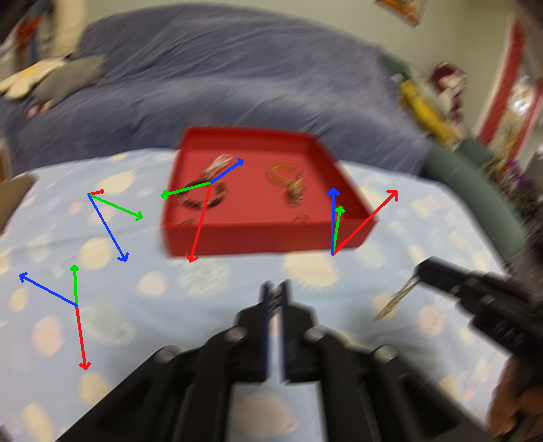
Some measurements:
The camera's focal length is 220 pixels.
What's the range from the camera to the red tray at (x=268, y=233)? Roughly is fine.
9in from the camera.
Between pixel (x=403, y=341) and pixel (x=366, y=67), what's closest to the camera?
Looks like pixel (x=403, y=341).
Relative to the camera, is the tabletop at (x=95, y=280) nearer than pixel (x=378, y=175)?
yes
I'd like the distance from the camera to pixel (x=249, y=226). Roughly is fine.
The depth is 8in.
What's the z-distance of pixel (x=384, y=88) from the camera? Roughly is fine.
Maybe 45in.
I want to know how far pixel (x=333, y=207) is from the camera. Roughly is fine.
Close to 13in.
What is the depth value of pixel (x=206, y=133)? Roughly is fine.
Roughly 14in.
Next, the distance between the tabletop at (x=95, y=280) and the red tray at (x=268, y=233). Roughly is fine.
Roughly 8in.
